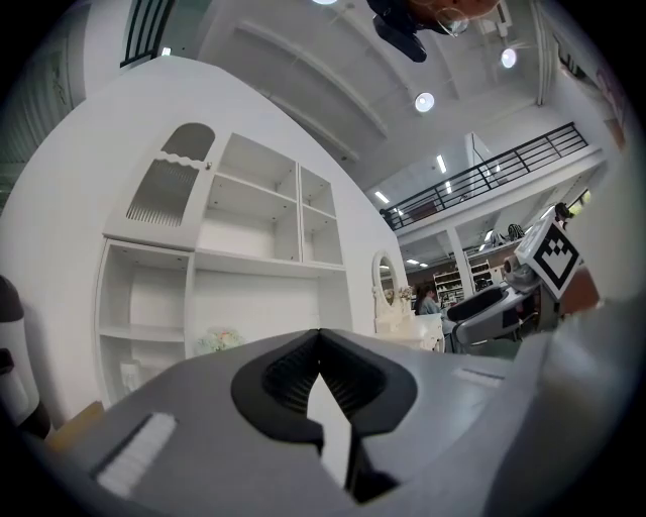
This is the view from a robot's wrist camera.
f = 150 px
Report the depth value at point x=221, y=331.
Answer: 0.402 metres
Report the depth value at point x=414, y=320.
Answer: 1.476 metres
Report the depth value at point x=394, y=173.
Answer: 4.909 metres
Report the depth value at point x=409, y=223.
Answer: 4.060 metres
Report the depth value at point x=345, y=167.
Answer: 5.140 metres
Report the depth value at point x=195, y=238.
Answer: 0.378 metres
